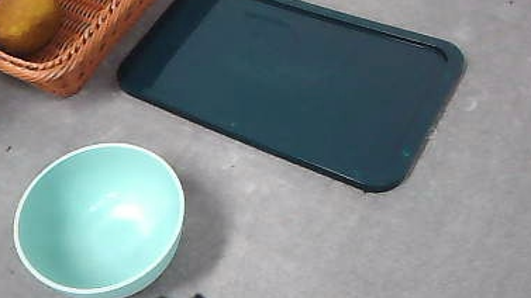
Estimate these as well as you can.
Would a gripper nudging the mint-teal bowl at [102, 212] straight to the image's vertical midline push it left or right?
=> Right
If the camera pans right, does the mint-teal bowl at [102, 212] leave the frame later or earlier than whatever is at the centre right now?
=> Earlier
